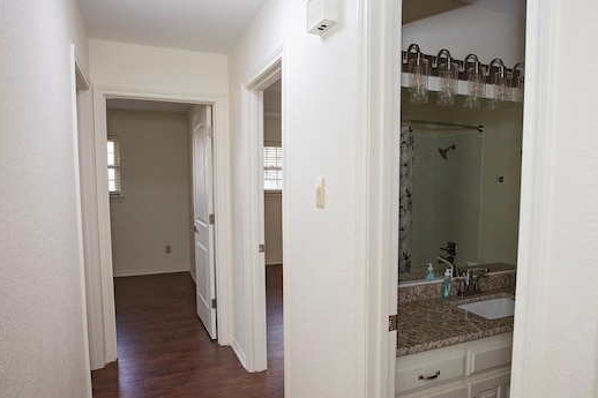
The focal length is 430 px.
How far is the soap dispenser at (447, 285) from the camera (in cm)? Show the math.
Edges: (449, 268), (445, 299)
Real size ≈ 16.7 cm
Apparent size = √((449 − 445)² + (299 − 268)²) = 31 px
Depth = focal length × real size ÷ apparent size = 430 × 16.7 ÷ 31 = 231.6 cm
